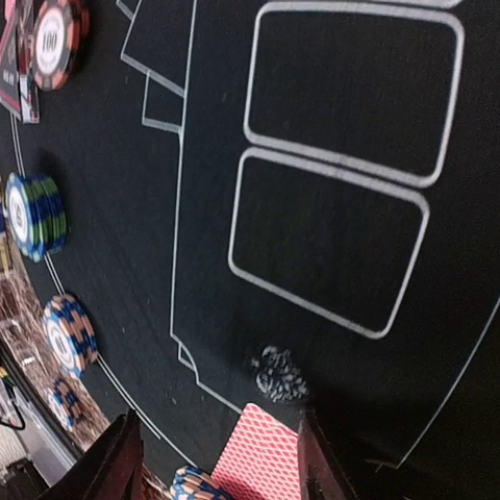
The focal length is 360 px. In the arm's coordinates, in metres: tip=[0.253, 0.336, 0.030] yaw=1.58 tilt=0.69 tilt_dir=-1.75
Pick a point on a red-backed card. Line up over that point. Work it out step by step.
Red-backed card: at (257, 464)
Going straight down, the gripper lands at: (254, 401)
Gap right in the image ≈ 0.004 m
Gap up in the image ≈ -0.031 m
Image right, in the arm's axes = (cos(yaw), sin(yaw)) = (cos(1.58), sin(1.58)) = (-0.009, 1.000)
Image up, in the arm's axes = (-sin(yaw), cos(yaw)) = (-1.000, -0.009)
Move = gap right · image right + gap up · image up = 0.004 · (-0.009, 1.000) + (-0.031) · (-1.000, -0.009) = (0.031, 0.004) m
New position = tip + move = (0.253, 0.336) + (0.031, 0.004) = (0.284, 0.340) m
Length of the move = √(0.031² + 0.004²) = 0.031 m
Lined up to begin with (within 0.02 m)? 0.031 ≥ 0.02, so no
